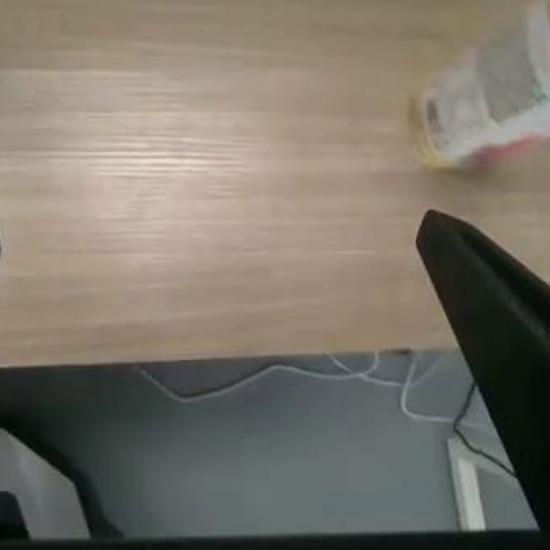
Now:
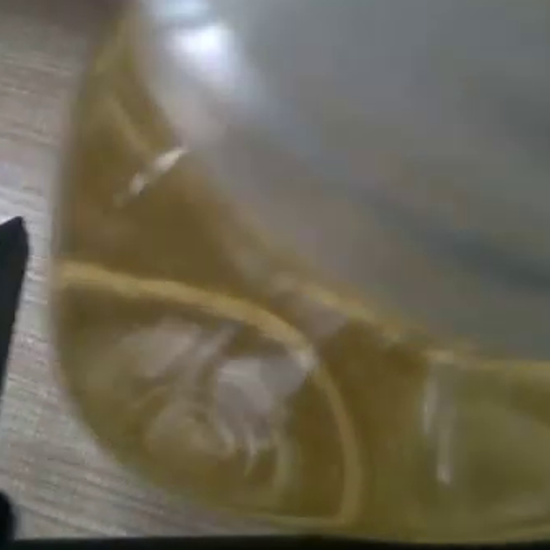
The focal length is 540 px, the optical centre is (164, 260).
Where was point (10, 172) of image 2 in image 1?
[291, 47]
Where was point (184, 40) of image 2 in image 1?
out of view
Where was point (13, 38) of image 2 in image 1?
out of view
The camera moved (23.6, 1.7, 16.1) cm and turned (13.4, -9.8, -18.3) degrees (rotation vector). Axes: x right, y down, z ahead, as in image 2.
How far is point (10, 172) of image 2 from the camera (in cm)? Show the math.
Match in image 1: (291, 47)
Lens distortion: small
Corrected for the turn = (291, 47) rotated by (-13.4, 9.8, 18.3) degrees = (425, 237)
Shift in x = 425 − 10 = 415 px
Pixels from centre = 425 − 164 = 261 px
Depth = (focal length × move right − pixels from centre × move ahead) ÷ shift = (540 × 23.6 − 261 × 16.1) ÷ 415 = (12744 − 4202.1) ÷ 415 = 8541.9 ÷ 415 = 20.6 cm
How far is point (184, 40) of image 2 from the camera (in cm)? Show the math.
Match in image 1: out of view, so can't triangulate
Depth by eye ≈ 21.4 cm
